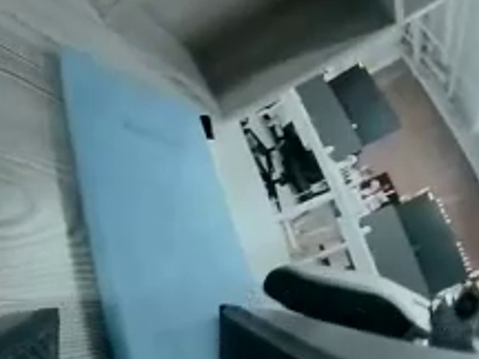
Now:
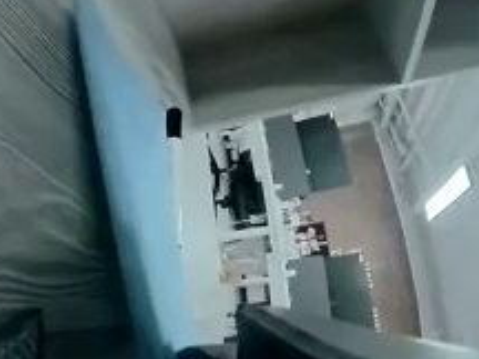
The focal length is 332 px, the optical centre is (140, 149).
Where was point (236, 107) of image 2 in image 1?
[258, 88]
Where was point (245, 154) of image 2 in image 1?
[288, 127]
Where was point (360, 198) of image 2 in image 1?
[414, 137]
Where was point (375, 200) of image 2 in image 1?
[430, 135]
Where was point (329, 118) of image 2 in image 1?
[359, 68]
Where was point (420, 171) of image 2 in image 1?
[465, 92]
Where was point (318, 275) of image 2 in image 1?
[393, 226]
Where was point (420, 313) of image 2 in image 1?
out of view
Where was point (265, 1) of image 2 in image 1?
out of view
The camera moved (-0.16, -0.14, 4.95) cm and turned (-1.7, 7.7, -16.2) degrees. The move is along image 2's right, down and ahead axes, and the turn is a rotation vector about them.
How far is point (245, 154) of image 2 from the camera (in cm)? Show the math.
Same point in image 1: (288, 127)
Lens distortion: too large to triangulate
Estimated depth ≈ 319.7 cm
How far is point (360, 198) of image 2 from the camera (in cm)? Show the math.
Same point in image 1: (414, 137)
Lens distortion: too large to triangulate
Estimated depth ≈ 461.5 cm
